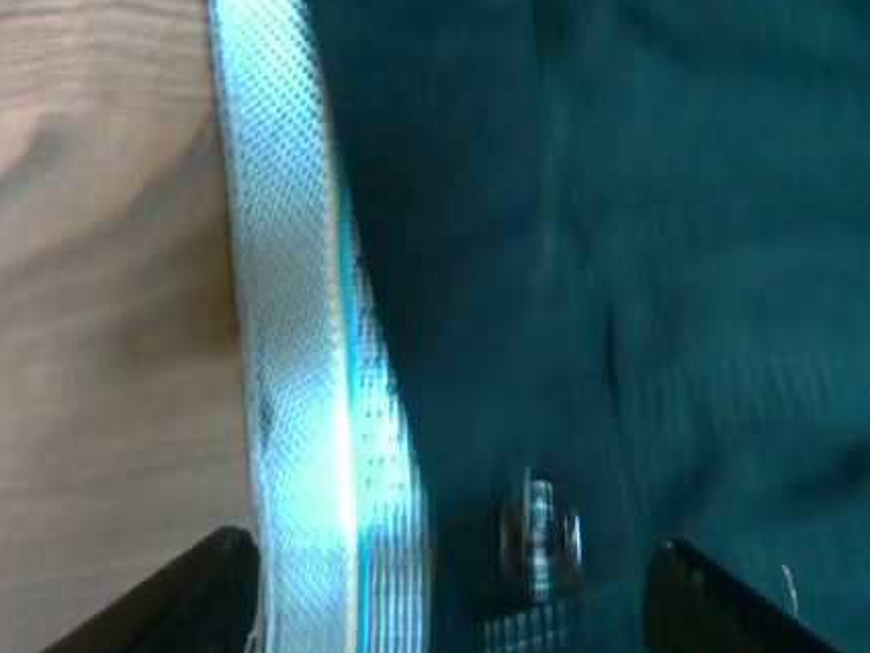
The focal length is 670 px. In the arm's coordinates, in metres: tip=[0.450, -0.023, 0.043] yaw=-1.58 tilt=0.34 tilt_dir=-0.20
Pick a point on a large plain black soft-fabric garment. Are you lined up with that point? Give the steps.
Large plain black soft-fabric garment: pixel (729, 172)
Where the gripper would land: (437, 465)
Gap right in the picture ≈ 0.060 m
Gap up in the picture ≈ 0.062 m
Picture right, in the arm's axes = (cos(yaw), sin(yaw)) = (cos(-1.58), sin(-1.58)) = (-0.009, -1.000)
Picture up, in the arm's axes = (-sin(yaw), cos(yaw)) = (1.000, -0.009)
Move = gap right × picture right + gap up × picture up = 0.060 × (-0.009, -1.000) + 0.062 × (1.000, -0.009) = (0.061, -0.061) m
Goal = tip + move = (0.450, -0.023) + (0.061, -0.061) = (0.511, -0.084) m
Length of the move = √(0.061² + (-0.061)²) = 0.086 m
Lined up (within 0.02 m)? 0.086 ≥ 0.02, so no
